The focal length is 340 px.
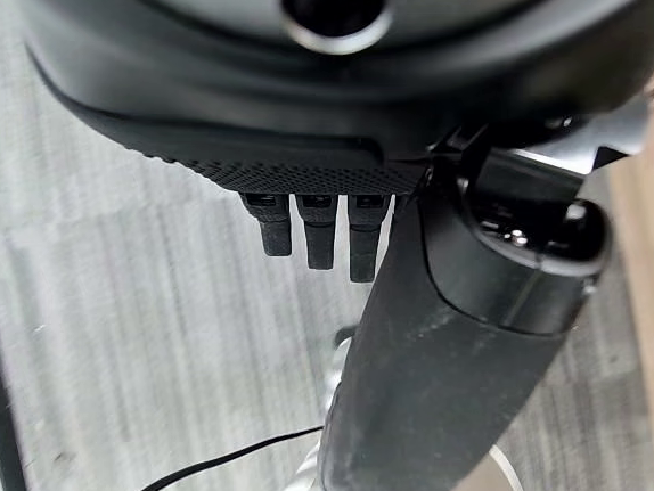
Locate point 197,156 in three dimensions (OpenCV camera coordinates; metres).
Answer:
(-0.025, -0.017, 0.070)

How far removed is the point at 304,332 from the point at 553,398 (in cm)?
48.7

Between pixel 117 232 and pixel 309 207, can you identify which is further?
pixel 117 232

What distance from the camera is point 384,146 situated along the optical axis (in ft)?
0.20

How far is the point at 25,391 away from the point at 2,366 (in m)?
0.06

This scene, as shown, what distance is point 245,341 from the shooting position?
63.7cm

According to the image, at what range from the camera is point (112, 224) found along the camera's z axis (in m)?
0.65

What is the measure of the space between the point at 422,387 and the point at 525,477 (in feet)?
2.55

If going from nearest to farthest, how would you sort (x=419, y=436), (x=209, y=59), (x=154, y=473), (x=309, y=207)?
1. (x=209, y=59)
2. (x=419, y=436)
3. (x=309, y=207)
4. (x=154, y=473)

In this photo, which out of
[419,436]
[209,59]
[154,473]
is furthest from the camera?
[154,473]

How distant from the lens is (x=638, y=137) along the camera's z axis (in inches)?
2.15

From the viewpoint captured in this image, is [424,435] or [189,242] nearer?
[424,435]

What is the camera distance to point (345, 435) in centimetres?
7.9

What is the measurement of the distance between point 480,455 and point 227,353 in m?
0.62

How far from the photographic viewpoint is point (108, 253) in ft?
2.12

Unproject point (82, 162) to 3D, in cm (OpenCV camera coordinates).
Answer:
(-43.4, -14.8, 65.3)

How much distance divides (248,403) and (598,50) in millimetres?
690

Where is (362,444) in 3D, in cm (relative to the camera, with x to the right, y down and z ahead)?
(0.8, 4.5, 7.6)

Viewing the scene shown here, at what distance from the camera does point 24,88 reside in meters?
0.66

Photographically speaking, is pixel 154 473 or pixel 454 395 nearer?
pixel 454 395

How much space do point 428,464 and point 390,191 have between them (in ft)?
0.20

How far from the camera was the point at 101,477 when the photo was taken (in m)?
0.63

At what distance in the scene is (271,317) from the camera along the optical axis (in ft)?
2.09
